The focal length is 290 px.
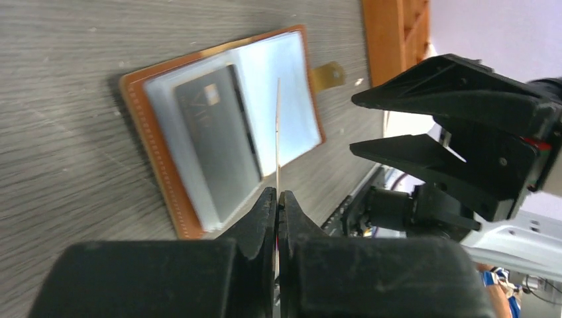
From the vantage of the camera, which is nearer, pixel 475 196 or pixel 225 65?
pixel 225 65

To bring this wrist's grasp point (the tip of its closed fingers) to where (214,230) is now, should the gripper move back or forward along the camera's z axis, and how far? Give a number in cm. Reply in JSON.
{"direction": "forward", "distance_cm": 2.8}

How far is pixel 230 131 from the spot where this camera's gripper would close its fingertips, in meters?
0.055

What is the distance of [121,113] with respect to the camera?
0.134 meters

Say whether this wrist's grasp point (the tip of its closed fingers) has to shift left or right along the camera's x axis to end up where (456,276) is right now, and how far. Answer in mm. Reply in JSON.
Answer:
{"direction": "right", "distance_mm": 22}

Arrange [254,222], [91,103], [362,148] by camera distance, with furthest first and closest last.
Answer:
[362,148]
[91,103]
[254,222]

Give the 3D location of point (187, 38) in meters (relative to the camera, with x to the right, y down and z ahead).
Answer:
(-0.053, -0.070, 0.161)

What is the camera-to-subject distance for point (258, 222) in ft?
0.312

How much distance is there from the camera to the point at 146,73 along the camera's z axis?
0.452ft

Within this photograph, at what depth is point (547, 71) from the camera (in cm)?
53.4

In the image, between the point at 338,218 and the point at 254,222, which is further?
the point at 338,218

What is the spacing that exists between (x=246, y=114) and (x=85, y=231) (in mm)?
110

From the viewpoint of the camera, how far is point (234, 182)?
0.614ft

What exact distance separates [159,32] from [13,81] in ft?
0.222

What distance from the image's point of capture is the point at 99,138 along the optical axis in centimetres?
12.7

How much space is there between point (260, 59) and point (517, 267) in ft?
1.395

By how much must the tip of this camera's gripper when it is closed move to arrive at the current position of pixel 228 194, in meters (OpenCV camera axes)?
(-0.031, 0.004, 0.034)

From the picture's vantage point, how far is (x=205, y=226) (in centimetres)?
17.2

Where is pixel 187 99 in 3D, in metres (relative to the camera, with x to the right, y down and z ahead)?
(-0.049, -0.032, 0.150)

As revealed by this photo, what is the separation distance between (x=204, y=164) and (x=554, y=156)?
210mm

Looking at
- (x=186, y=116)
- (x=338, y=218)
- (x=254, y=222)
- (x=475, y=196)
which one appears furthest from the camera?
(x=338, y=218)

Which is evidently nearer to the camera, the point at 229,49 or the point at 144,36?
the point at 144,36

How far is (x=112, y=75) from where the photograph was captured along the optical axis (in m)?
0.129

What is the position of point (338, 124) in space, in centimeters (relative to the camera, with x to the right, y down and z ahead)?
(7.4, -4.6, 36.3)

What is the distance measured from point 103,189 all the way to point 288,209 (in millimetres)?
88

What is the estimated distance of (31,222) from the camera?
10.9 centimetres

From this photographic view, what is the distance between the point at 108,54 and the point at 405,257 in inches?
5.68
